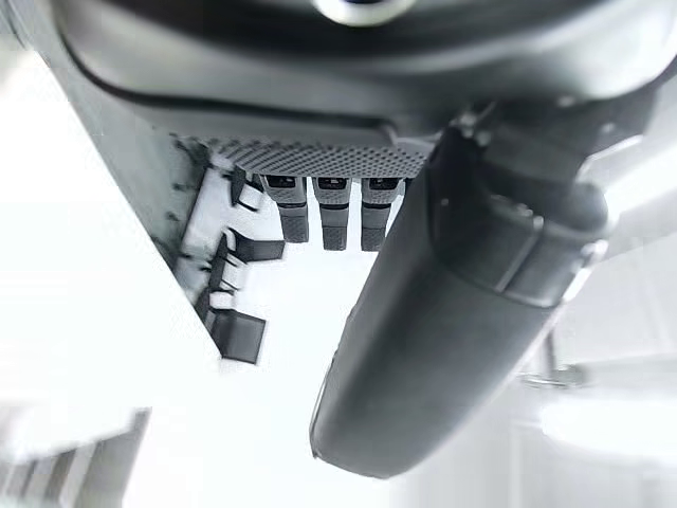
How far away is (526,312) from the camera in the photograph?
1.96 inches

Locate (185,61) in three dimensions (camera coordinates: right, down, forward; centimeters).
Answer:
(-2.2, -2.7, 4.1)

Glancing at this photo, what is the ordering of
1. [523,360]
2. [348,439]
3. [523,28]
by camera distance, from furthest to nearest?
[348,439] → [523,360] → [523,28]

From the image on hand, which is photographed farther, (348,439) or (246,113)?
(348,439)

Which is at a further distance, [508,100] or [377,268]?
[377,268]

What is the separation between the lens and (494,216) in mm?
44

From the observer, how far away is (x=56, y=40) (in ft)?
3.42

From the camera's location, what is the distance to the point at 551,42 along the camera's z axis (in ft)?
0.12

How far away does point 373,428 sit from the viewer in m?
0.07

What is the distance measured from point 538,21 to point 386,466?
0.09 metres

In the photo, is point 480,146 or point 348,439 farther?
point 348,439

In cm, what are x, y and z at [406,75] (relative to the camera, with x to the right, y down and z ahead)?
(0.7, -2.5, 4.1)

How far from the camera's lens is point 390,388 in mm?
65

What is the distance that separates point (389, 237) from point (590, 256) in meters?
0.03

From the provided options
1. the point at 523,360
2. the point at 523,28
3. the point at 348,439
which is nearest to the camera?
the point at 523,28

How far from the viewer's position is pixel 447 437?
0.229 feet

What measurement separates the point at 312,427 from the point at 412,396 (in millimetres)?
41

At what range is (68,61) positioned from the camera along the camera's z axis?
113.2cm

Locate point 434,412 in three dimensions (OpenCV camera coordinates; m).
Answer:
(0.016, 0.029, 0.065)

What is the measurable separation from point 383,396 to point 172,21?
6.9cm

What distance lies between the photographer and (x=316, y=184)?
0.419ft

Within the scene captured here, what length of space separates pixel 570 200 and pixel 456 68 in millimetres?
23

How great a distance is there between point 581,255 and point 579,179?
0.01 metres
